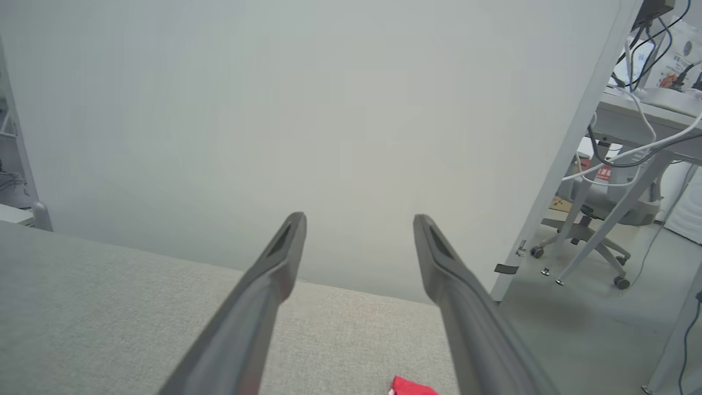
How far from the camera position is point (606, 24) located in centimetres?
39.2

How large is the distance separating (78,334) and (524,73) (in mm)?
693

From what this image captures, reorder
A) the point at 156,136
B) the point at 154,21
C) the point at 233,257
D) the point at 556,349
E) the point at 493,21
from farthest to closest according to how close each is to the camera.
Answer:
1. the point at 556,349
2. the point at 233,257
3. the point at 156,136
4. the point at 154,21
5. the point at 493,21

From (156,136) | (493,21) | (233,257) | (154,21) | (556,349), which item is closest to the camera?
(493,21)

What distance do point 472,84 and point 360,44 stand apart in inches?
7.97

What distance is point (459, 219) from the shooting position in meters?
0.540

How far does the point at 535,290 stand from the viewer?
4.818 ft

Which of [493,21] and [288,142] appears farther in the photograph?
[288,142]

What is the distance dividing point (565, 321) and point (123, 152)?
6.193ft

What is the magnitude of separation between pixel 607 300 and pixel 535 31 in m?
1.841

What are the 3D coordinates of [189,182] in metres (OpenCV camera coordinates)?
(-0.359, -0.029, 0.601)

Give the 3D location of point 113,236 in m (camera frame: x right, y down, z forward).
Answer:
(-0.623, 0.107, 0.694)

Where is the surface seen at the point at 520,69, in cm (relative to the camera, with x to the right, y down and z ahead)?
(28.0, -20.6, 43.2)

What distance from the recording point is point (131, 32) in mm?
503

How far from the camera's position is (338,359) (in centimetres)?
32.0

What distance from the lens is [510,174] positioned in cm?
49.3

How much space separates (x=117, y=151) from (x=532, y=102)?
0.857m

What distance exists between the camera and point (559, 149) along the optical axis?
18.34 inches

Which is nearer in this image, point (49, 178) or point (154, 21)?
point (154, 21)

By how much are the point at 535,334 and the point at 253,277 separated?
1543mm

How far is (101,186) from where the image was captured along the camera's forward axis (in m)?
0.644

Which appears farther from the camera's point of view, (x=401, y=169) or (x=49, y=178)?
(x=49, y=178)

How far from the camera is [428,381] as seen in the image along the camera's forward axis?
321 mm
